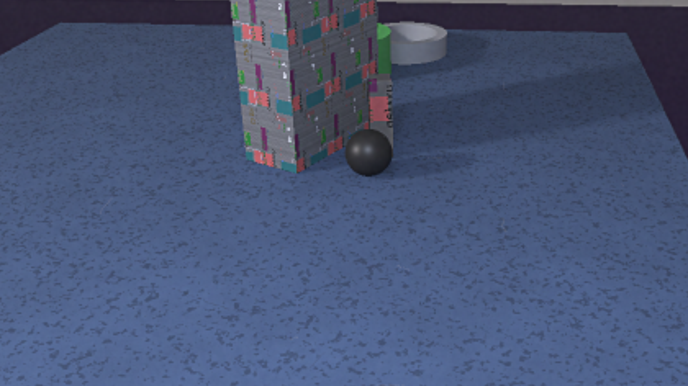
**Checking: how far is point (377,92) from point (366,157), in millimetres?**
65mm

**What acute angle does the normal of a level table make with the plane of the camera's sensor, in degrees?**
26°

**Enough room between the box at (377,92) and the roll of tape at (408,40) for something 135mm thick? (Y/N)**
Y

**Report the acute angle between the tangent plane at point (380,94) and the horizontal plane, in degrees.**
90°

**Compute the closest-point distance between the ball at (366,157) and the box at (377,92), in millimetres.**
13mm

